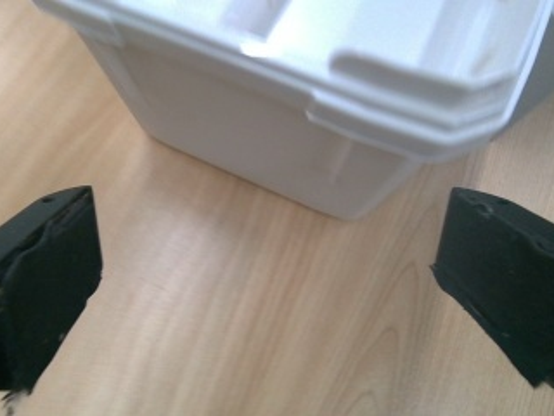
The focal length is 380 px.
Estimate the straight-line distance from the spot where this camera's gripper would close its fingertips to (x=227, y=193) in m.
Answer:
0.136

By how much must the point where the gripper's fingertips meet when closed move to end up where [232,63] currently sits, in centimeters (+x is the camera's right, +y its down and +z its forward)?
(-1.0, -4.2, 1.3)

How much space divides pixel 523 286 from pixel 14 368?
3.59 inches

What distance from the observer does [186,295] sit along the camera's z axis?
220mm

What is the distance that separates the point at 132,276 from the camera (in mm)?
221

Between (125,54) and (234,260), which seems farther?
(234,260)

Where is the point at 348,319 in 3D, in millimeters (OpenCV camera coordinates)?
(41, 65, 222)

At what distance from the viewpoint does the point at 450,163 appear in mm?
254

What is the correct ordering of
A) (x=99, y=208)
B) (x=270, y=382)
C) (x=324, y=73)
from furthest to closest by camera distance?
(x=99, y=208), (x=270, y=382), (x=324, y=73)

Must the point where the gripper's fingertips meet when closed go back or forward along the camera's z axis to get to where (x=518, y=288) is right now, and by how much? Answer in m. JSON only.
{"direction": "back", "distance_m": 0.034}

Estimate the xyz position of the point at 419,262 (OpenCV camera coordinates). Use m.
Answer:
(0.085, 0.033, 0.234)

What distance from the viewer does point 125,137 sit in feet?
0.814

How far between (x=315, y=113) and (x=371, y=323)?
0.475 feet

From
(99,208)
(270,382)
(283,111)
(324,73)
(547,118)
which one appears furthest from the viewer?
(547,118)

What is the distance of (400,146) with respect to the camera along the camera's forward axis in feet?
0.390

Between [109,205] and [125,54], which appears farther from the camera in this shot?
[109,205]

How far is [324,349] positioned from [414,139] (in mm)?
144

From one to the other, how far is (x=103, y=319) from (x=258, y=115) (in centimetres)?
15.3

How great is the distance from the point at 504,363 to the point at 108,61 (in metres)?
0.260

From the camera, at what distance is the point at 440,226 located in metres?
0.241

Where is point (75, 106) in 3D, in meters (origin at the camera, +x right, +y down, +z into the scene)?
(-0.142, -0.072, 0.253)

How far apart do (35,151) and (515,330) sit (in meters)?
0.275

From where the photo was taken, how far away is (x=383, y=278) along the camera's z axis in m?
0.230

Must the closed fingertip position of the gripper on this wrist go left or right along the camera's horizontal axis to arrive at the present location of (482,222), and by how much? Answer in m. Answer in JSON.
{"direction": "right", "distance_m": 0.047}

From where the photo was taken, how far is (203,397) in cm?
20.4

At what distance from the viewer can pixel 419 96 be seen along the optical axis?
110mm

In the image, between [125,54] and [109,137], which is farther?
[109,137]
